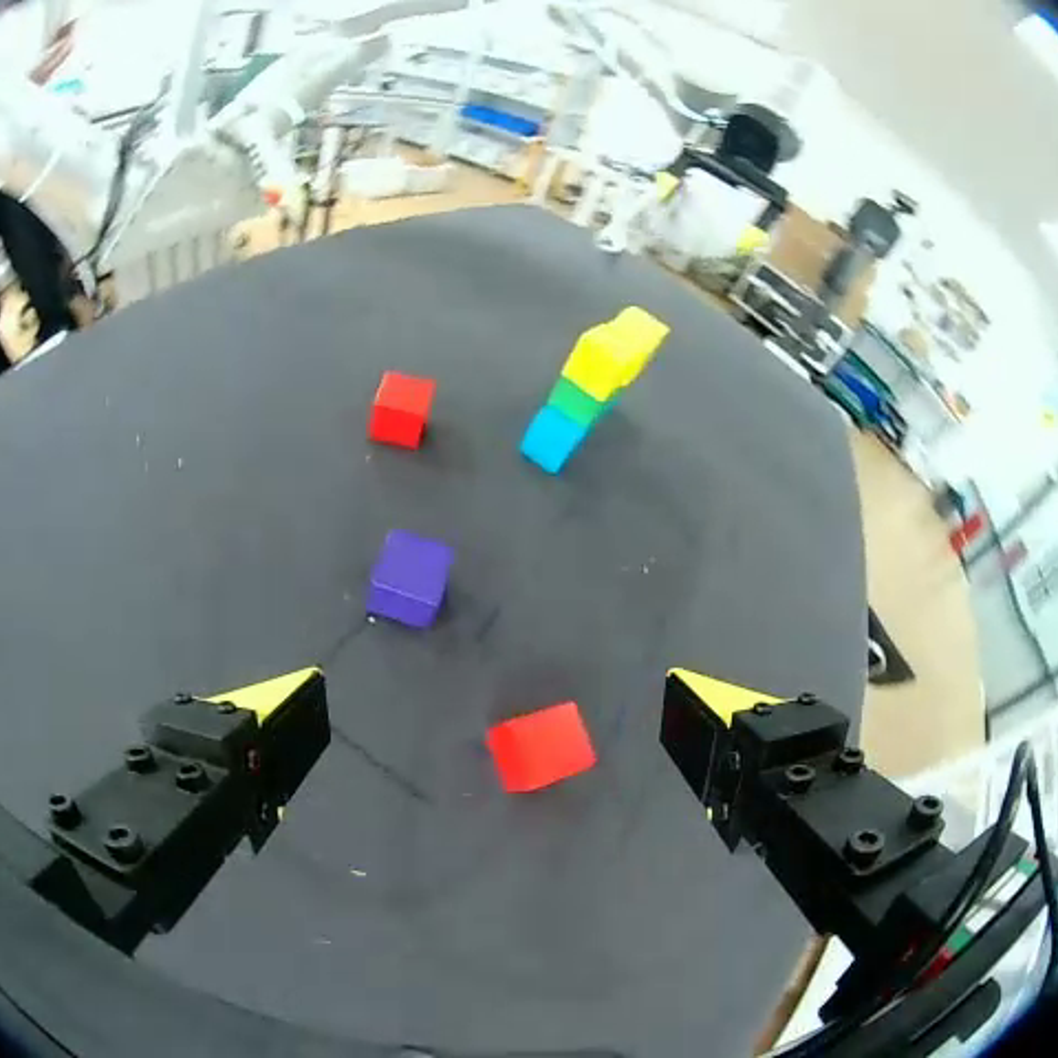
> The purple cube width? Tell me briefly.
roughly 0.031m
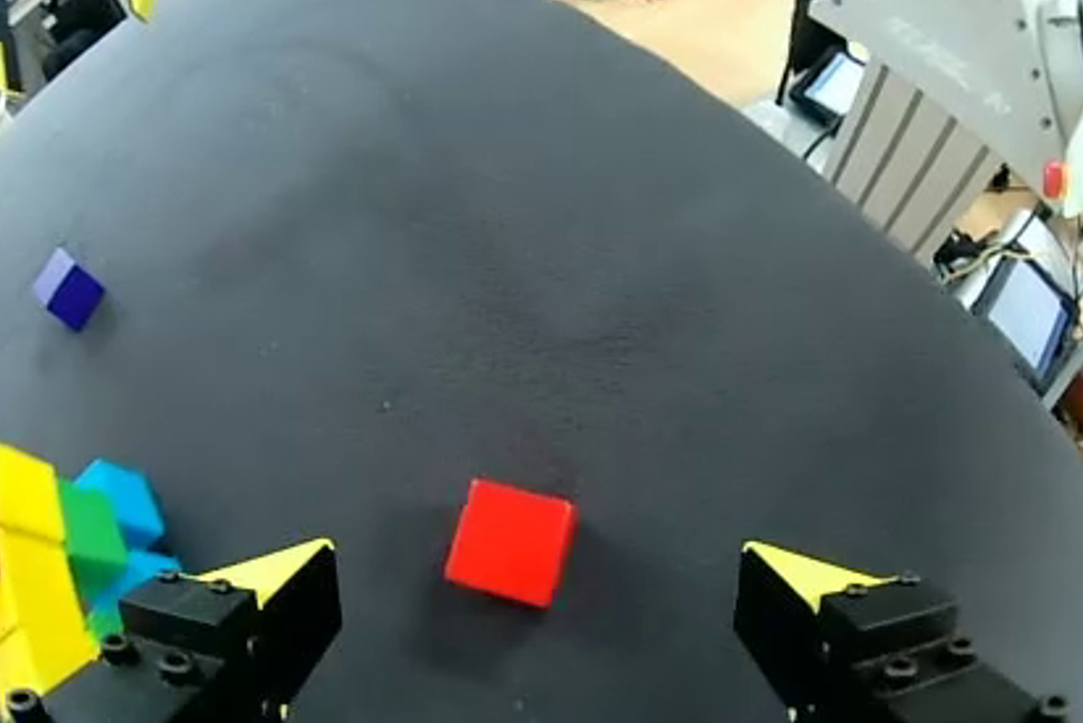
> The loose red cube width? Tell me briefly.
roughly 0.032m
